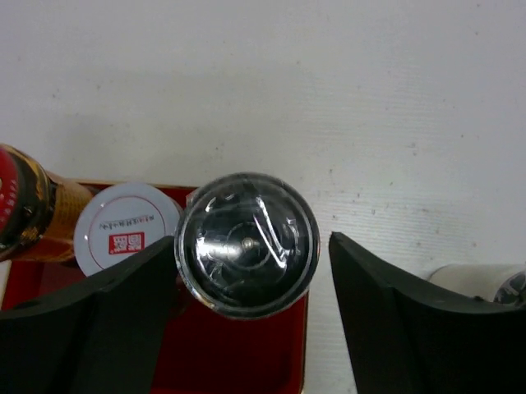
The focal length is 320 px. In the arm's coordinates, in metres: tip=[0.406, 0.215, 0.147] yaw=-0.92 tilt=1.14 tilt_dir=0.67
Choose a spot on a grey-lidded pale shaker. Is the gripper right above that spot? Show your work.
Grey-lidded pale shaker: pixel (247, 245)
Going straight down, the gripper lands at: (253, 241)
Gap right in the image ≈ -0.001 m
Gap up in the image ≈ -0.003 m
Image right, in the arm's axes = (cos(yaw), sin(yaw)) = (cos(-0.92), sin(-0.92)) = (0.606, -0.796)
Image up, in the arm's axes = (-sin(yaw), cos(yaw)) = (0.796, 0.606)
Move = gap right × image right + gap up × image up = -0.001 × (0.606, -0.796) + (-0.003) × (0.796, 0.606) = (-0.003, -0.001) m
Target = tip + move = (0.406, 0.215) + (-0.003, -0.001) = (0.403, 0.214) m
Distance to move = √((-0.003)² + (-0.001)²) = 0.003 m
Lined up (within 0.02 m)? 0.003 < 0.02, so yes
